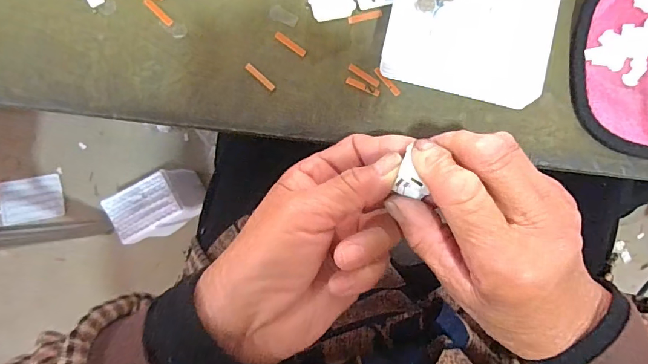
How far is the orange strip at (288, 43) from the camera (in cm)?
25.9
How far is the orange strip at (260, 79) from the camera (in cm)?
25.6
